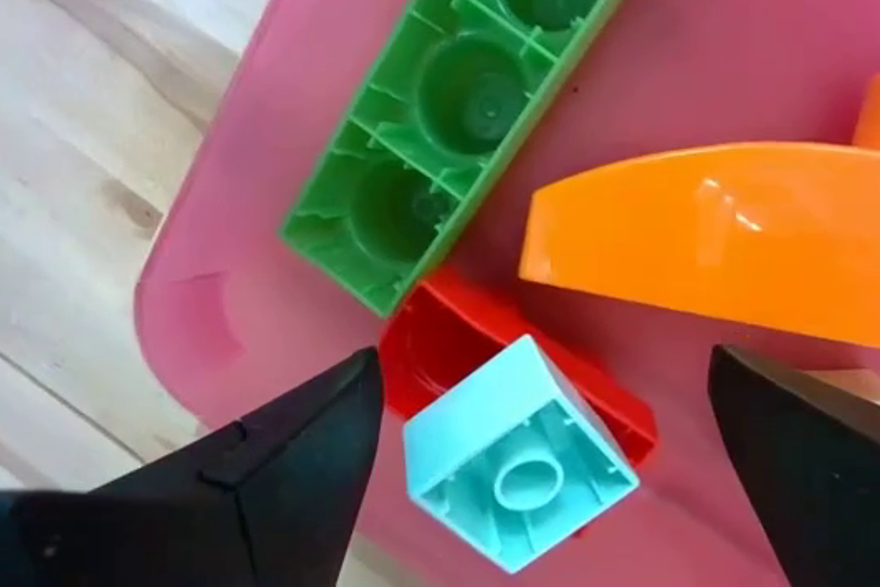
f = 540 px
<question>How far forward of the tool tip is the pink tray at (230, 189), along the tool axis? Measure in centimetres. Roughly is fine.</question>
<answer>6 centimetres.</answer>
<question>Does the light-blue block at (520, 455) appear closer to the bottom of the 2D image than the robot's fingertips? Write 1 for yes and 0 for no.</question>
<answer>1.</answer>
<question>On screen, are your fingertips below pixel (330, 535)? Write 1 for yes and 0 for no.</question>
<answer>0.</answer>
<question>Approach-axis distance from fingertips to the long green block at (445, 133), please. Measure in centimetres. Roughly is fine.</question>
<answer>3 centimetres.</answer>
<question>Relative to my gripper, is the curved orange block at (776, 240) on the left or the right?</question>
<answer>Right.</answer>
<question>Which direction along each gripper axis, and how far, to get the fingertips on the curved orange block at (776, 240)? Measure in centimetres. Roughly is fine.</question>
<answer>Right by 4 centimetres, up by 3 centimetres, forward by 1 centimetre.</answer>
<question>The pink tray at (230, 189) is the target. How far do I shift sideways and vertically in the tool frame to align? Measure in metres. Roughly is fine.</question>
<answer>The sideways and vertical offset from the gripper's axis to the pink tray at (230, 189) is 0.09 metres left and 0.03 metres up.</answer>
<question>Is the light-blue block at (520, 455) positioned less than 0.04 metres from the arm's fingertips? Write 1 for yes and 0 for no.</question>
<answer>1</answer>
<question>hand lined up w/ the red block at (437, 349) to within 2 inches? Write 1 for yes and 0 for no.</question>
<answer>1</answer>
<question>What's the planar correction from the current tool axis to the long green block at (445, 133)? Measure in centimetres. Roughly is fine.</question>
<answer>To line the gripper up with the long green block at (445, 133) in its own frame, it should move 2 centimetres left and 5 centimetres up.</answer>
